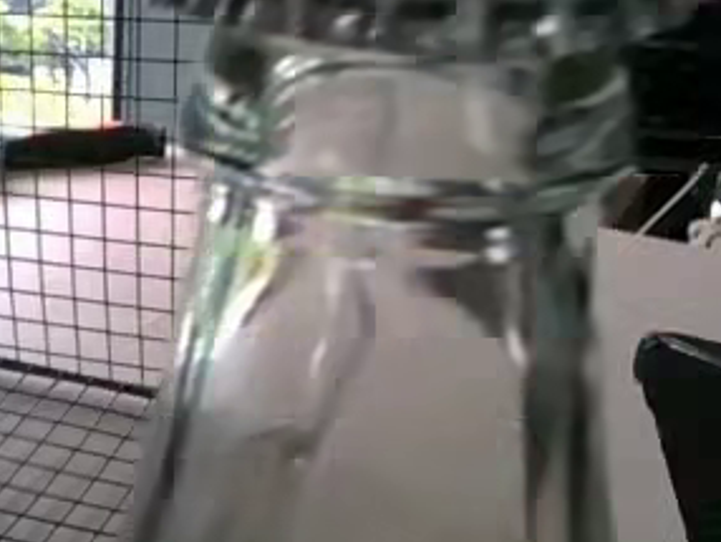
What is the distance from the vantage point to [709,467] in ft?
0.30

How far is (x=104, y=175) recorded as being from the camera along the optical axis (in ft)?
1.99

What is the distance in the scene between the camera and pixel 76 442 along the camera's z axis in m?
0.32

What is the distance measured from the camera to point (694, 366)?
9.7cm

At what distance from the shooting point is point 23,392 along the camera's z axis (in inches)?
13.61

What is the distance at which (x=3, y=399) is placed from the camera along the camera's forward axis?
33.8cm
